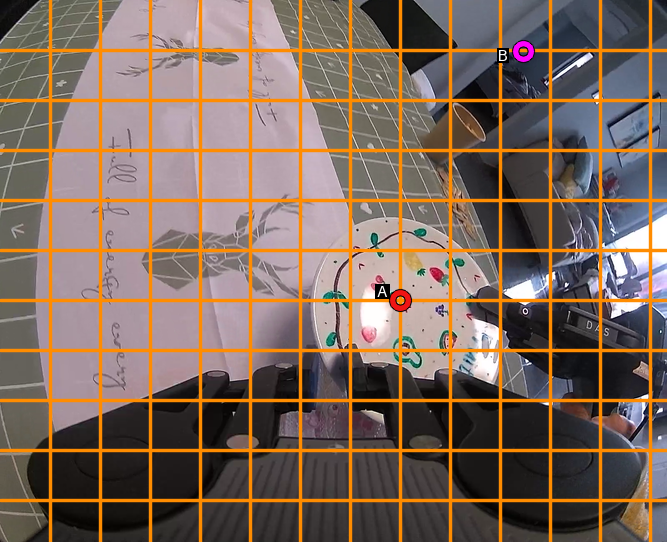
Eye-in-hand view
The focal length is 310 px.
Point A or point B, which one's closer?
Point A
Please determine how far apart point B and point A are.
241.2 in
